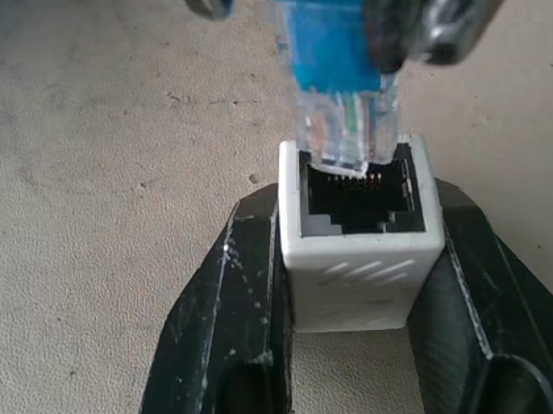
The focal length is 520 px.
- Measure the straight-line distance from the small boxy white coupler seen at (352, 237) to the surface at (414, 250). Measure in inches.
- 0.3 in
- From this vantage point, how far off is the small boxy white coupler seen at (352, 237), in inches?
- 2.6 in
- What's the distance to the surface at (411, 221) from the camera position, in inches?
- 2.7 in
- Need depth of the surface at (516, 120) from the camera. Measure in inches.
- 4.4 in
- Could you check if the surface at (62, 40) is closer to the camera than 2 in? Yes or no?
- no
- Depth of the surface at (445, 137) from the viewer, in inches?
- 4.3 in
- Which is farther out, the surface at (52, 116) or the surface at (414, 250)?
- the surface at (52, 116)
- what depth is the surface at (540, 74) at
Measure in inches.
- 4.6 in
